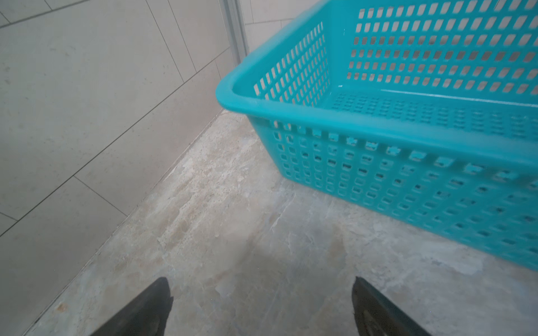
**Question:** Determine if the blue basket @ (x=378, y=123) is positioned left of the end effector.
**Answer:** no

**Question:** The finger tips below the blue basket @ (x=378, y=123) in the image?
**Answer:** yes

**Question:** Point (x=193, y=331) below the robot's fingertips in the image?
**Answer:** yes

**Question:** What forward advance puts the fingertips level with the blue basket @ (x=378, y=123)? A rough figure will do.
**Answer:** about 3 cm

